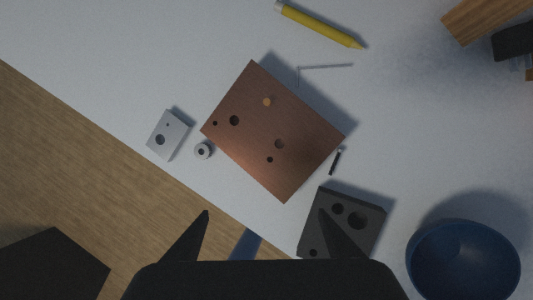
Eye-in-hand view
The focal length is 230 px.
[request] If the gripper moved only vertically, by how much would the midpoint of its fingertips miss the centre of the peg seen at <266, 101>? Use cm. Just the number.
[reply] 9.0
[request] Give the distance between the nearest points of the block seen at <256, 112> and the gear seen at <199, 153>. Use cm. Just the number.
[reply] 1.7
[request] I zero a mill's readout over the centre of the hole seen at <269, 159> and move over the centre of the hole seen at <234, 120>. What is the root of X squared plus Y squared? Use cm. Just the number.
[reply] 7.3
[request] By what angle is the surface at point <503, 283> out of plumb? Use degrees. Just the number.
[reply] 10
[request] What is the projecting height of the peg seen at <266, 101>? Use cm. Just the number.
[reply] 1.0
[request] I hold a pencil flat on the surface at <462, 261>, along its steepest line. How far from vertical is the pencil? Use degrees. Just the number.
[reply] 51
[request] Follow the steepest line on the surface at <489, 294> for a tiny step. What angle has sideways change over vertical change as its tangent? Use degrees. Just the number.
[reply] 12
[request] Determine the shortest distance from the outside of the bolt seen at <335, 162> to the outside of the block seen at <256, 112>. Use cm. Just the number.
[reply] 0.5
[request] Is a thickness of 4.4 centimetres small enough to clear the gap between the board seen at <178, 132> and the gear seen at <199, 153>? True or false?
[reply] False.
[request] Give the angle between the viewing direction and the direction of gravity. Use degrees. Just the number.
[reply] 13
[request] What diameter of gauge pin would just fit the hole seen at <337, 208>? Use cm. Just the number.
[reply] 1.7
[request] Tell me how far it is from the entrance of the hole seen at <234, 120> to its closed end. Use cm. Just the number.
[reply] 1.7
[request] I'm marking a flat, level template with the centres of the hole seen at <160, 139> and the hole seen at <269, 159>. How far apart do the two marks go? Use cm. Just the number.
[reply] 18.2
